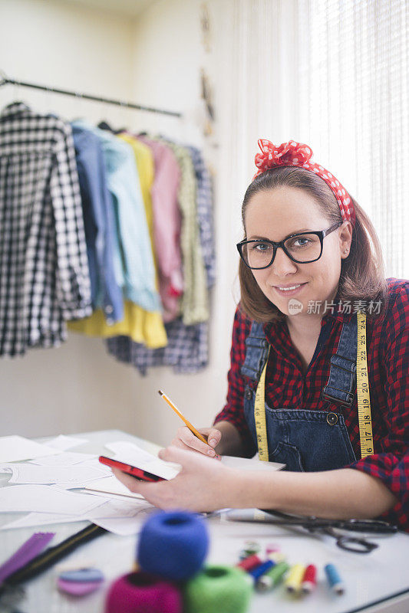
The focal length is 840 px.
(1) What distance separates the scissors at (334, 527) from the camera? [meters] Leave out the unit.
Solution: 1.040
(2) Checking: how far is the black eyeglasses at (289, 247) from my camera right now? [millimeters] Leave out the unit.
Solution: 1309
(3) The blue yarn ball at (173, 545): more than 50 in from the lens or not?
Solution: no
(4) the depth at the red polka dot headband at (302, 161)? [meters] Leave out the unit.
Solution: 1.368
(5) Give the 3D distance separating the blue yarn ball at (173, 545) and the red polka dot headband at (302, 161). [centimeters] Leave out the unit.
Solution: 72.6
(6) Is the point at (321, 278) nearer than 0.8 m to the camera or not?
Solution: no
